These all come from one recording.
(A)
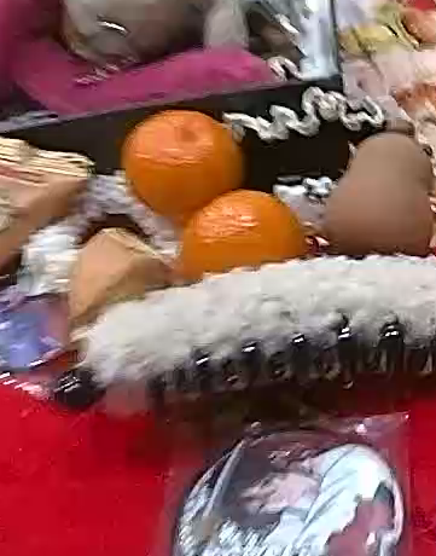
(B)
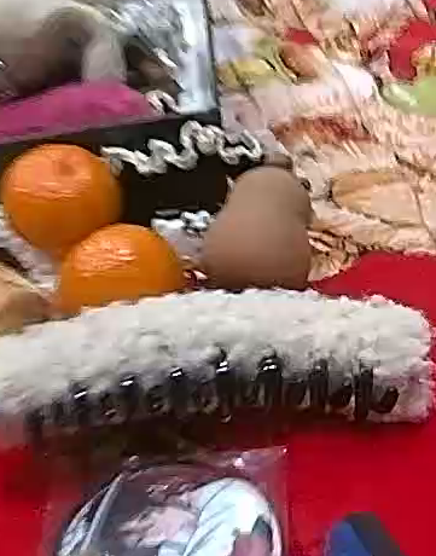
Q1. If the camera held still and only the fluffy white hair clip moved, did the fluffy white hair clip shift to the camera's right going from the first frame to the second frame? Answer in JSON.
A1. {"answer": "no"}

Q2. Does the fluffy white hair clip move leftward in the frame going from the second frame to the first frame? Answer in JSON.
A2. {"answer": "no"}

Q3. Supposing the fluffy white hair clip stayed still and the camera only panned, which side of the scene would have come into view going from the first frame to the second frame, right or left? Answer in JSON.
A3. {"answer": "right"}

